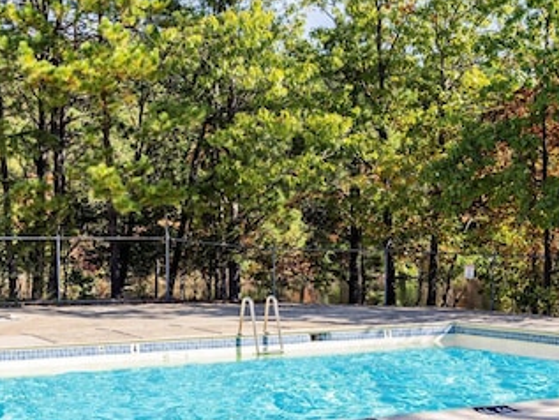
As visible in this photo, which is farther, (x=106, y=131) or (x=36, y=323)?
(x=106, y=131)

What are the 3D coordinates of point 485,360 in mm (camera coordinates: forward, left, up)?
(14581, -3173, -2325)

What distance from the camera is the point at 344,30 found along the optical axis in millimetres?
23252

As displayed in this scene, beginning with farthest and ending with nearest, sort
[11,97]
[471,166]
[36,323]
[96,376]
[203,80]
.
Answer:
1. [11,97]
2. [203,80]
3. [471,166]
4. [36,323]
5. [96,376]

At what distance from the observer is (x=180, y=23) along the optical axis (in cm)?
2226

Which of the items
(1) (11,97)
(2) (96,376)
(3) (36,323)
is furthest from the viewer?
(1) (11,97)

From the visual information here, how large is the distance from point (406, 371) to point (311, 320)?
3.36 m

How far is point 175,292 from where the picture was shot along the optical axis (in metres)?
27.5

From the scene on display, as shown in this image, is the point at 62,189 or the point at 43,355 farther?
the point at 62,189

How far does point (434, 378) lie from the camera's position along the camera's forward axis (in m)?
13.4

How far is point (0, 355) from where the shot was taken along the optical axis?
12.1 metres

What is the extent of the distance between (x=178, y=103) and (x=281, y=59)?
2630 millimetres

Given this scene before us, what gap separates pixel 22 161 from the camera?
88.7 ft

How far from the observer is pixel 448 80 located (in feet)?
75.8

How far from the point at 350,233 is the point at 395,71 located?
15.4 feet

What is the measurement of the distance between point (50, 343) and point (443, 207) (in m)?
9.24

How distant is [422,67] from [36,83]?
9.06m

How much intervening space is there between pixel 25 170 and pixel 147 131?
29.0 ft

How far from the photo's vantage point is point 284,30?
23770 mm

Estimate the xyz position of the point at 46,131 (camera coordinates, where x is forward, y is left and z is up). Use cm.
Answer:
(2420, 600, 202)

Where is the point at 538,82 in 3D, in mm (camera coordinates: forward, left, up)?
(18865, -5058, 2487)

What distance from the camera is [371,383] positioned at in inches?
507

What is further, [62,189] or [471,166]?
[62,189]
